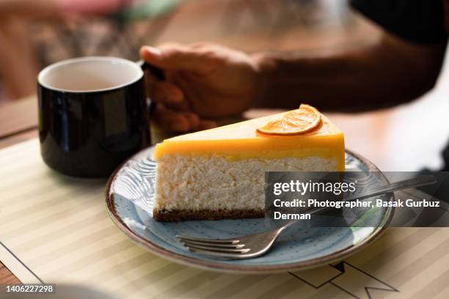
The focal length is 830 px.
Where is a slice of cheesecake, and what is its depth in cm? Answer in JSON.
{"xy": [236, 168], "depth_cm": 59.1}
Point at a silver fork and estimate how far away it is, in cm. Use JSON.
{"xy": [271, 237], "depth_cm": 54.1}
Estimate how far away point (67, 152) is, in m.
0.628
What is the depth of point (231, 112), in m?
0.768
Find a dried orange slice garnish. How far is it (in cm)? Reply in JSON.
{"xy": [294, 122], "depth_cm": 59.3}
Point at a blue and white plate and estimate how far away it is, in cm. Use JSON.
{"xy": [277, 259], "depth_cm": 51.7}
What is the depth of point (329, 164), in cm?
59.1
